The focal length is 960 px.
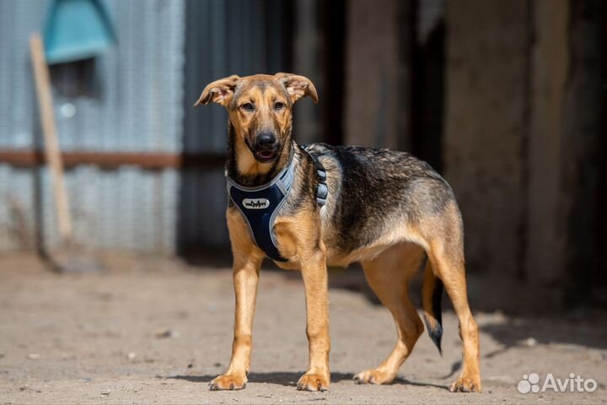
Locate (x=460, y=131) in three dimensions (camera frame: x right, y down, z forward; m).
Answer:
(1.71, -0.78, 10.41)

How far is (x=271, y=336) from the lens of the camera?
27.0 feet

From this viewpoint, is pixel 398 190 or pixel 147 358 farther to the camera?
pixel 147 358

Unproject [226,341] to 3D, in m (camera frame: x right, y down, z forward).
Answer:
(-0.64, 1.15, 7.96)

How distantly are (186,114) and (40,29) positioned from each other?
2.14 m

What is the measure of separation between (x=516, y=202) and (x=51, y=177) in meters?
5.97

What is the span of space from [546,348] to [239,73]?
6.22m

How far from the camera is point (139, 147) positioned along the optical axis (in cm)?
1248

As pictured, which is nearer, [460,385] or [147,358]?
[460,385]

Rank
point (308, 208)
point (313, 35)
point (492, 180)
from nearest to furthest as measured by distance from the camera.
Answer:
point (308, 208), point (492, 180), point (313, 35)

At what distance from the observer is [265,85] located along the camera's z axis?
5344 millimetres

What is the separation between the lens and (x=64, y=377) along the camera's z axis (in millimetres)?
6090

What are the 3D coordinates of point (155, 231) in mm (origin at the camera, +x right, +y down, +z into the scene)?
(-1934, 380, 12500)

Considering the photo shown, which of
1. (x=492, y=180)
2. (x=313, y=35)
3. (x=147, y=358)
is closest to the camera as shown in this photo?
(x=147, y=358)

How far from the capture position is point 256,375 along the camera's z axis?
6.34m

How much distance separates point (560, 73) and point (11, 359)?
5.58m

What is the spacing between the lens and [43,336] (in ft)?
26.3

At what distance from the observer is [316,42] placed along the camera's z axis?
38.7 feet

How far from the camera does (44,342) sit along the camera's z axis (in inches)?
305

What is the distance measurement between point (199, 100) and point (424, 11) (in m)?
11.9

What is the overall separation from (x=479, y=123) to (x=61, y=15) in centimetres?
553

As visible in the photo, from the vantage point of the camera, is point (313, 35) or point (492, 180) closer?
point (492, 180)

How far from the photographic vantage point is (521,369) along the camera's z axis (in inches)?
274
